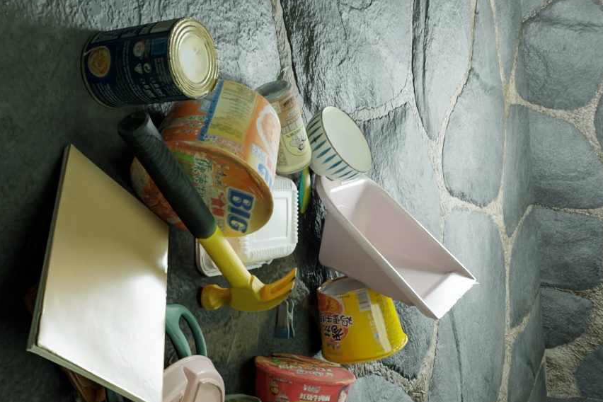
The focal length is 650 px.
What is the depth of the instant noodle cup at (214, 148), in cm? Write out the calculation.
Edge pixels: (228, 80), (228, 237)
True size ≈ 16.7 cm
Apparent size = 237 - 80 = 157 px
Depth = focal length * true size / apparent size = 650 * 16.7 / 157 = 69.1 cm
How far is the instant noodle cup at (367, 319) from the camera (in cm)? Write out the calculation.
Edge pixels: (321, 338), (408, 338)
True size ≈ 13.7 cm
Apparent size = 408 - 321 = 87 px
Depth = focal length * true size / apparent size = 650 * 13.7 / 87 = 102.4 cm
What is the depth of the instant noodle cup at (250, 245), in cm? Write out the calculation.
Edge pixels: (197, 269), (297, 188)
True size ≈ 16.3 cm
Apparent size = sqrt((297 - 197)^2 + (269 - 188)^2) = 129 px
Depth = focal length * true size / apparent size = 650 * 16.3 / 129 = 82.1 cm
